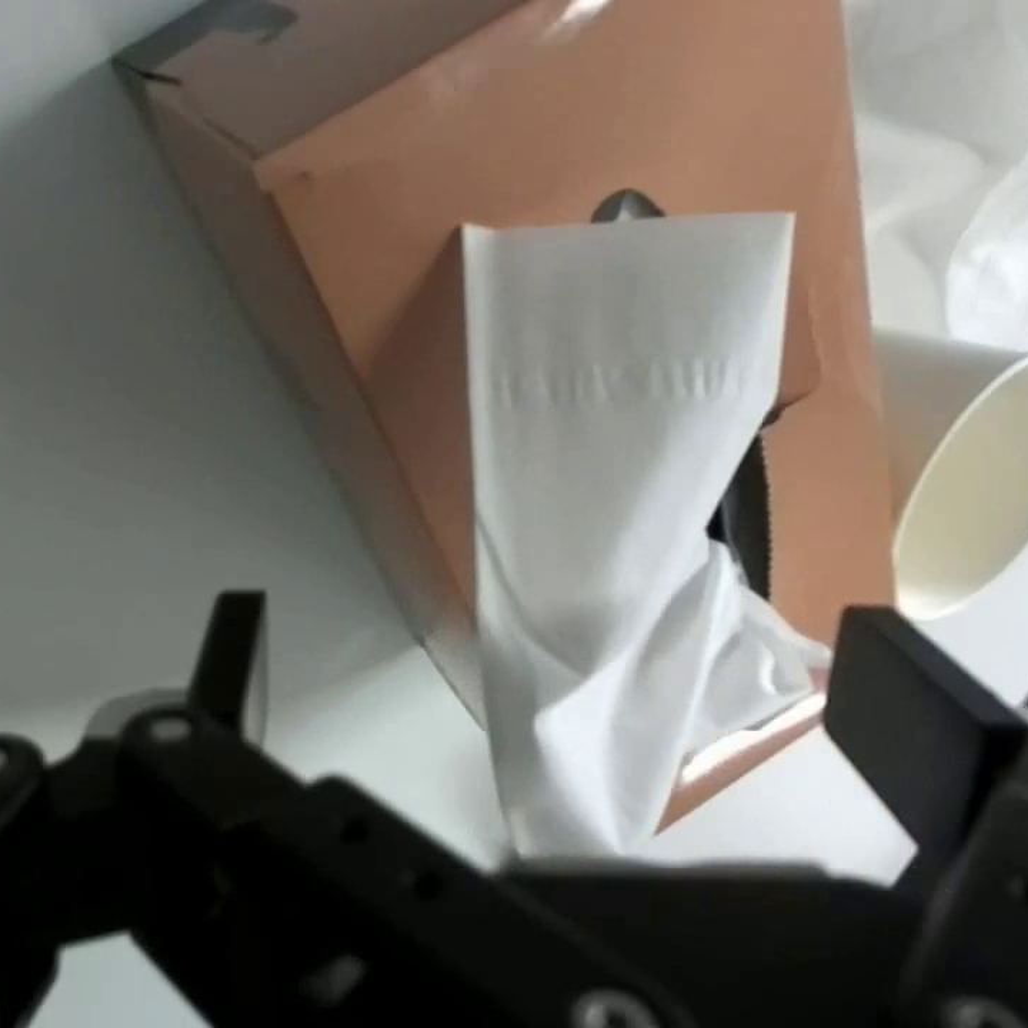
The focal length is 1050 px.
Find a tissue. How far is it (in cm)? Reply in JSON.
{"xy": [623, 427], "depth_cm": 17.7}
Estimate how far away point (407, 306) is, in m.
0.187
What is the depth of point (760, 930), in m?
0.089
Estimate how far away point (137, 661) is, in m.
0.349
